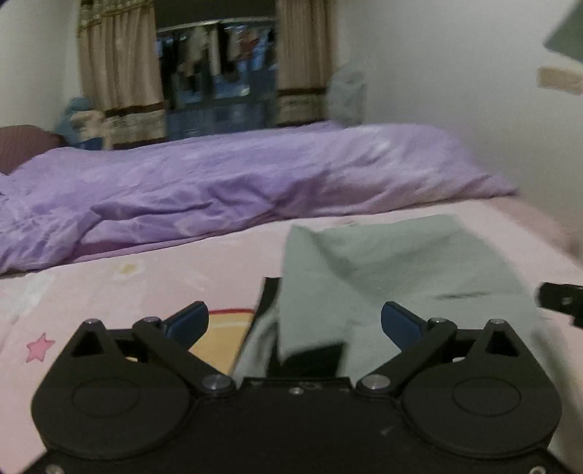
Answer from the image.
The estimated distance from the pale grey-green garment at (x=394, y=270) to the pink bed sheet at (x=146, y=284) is 28.5 centimetres.
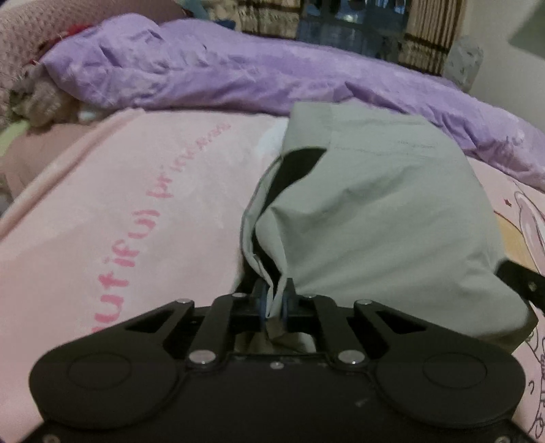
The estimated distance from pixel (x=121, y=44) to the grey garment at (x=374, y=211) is 78.7 centimetres.
